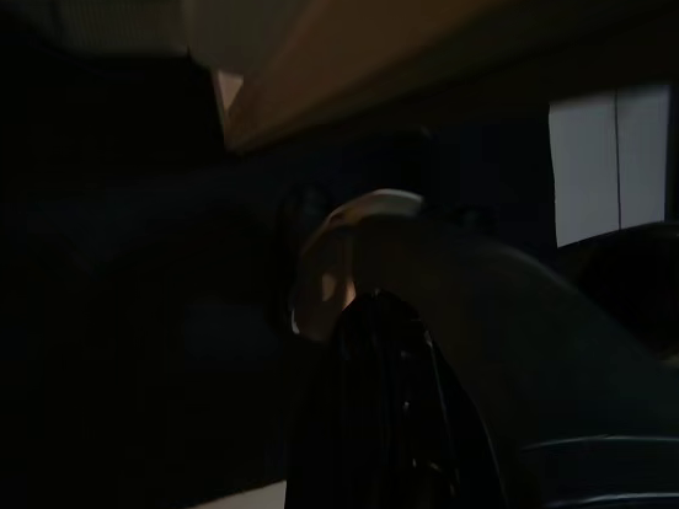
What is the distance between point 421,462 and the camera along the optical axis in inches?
2.75

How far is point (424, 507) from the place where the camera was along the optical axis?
0.220ft

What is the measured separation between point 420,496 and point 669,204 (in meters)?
0.93

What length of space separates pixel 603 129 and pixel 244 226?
56.4 cm

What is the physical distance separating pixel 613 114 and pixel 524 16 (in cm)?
78.8

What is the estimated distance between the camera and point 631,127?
2.549 feet

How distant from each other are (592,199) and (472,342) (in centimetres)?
76.0

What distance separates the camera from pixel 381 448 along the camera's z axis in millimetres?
72

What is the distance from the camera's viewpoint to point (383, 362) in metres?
0.08

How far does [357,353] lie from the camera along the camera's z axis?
0.08 metres

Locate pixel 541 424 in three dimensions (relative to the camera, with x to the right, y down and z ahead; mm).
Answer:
(36, 30, 88)

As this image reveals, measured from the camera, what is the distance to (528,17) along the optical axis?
9.6cm

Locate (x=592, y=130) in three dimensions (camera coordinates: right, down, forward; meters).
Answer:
(0.384, -0.188, 0.756)

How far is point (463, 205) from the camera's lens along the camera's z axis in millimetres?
714

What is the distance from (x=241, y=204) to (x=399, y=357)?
545 millimetres

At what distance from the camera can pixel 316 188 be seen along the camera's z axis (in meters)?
0.62

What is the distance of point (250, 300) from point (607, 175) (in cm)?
57.9

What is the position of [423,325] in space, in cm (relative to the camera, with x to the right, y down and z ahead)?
(1.6, 1.3, 9.2)
